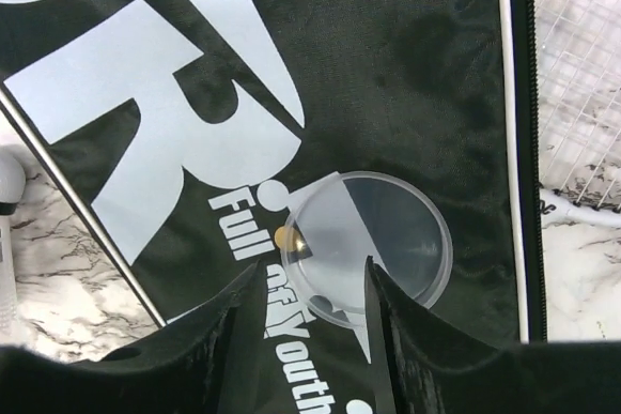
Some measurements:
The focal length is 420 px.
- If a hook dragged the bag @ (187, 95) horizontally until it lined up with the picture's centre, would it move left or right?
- right
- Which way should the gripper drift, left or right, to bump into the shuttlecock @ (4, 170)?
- left
